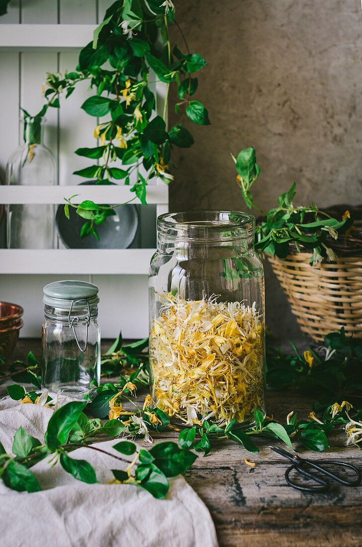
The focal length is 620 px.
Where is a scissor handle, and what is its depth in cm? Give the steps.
Position in the image: (309, 476)
Opposite edges: (285, 472), (329, 488)
Apparent size = √((329 − 285)² + (488 − 472)²) = 47 px
Real size ≈ 4.1 cm
Depth = focal length × real size / apparent size = 620 × 4.1 / 47 = 54.1 cm
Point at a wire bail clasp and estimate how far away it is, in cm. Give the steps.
Position in the image: (77, 321)
Opposite edges: (77, 300), (82, 353)
Apparent size = √((82 − 77)² + (353 − 300)²) = 53 px
Real size ≈ 6.0 cm
Depth = focal length × real size / apparent size = 620 × 6.0 / 53 = 70.2 cm
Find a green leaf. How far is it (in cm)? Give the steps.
Position in the image: (63, 424)
Opposite edges: (48, 446), (77, 401)
Apparent size = √((77 − 48)² + (446 − 401)²) = 54 px
Real size ≈ 4.7 cm
Depth = focal length × real size / apparent size = 620 × 4.7 / 54 = 54.0 cm
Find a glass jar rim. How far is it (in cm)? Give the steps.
Position in the image: (207, 224)
Opposite edges: (157, 224), (254, 225)
Apparent size = √((254 − 157)² + (225 − 224)²) = 97 px
Real size ≈ 10.4 cm
Depth = focal length × real size / apparent size = 620 × 10.4 / 97 = 66.5 cm
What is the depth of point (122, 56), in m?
0.779
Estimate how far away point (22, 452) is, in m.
0.546
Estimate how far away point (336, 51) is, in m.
1.013
